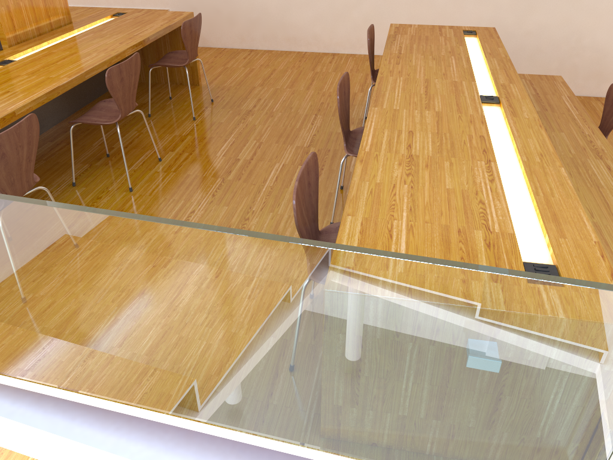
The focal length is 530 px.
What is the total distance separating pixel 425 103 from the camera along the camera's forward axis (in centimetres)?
253

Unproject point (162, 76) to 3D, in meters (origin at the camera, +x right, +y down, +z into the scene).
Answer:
(-1.27, -1.36, 4.70)

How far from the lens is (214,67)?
5138 millimetres

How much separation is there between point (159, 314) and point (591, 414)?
45.4 inches

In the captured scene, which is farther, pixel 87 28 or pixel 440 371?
pixel 87 28

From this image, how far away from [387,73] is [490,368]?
6.68 ft

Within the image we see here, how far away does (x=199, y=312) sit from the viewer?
1467 mm

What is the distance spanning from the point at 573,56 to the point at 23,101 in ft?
16.0

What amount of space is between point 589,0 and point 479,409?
488cm

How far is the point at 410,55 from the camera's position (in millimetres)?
3249

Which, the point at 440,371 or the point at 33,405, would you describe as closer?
the point at 440,371

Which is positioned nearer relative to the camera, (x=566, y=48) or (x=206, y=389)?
(x=206, y=389)

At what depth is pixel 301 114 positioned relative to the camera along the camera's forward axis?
408 cm

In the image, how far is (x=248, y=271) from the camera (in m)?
1.34

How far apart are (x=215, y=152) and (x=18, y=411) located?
1.99 meters

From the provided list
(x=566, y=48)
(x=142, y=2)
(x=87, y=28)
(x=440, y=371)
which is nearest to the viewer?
(x=440, y=371)

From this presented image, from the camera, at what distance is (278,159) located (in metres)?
3.41

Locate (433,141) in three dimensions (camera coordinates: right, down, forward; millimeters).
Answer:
(514, -358, 2155)

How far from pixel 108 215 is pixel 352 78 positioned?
3.86 meters

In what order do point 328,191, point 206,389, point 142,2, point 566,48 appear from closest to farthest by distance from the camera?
point 206,389
point 328,191
point 566,48
point 142,2

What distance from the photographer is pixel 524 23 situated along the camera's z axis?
16.7 feet

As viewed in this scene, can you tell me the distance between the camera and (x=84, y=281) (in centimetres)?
152

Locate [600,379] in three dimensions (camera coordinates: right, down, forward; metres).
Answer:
(0.68, 0.35, 1.23)
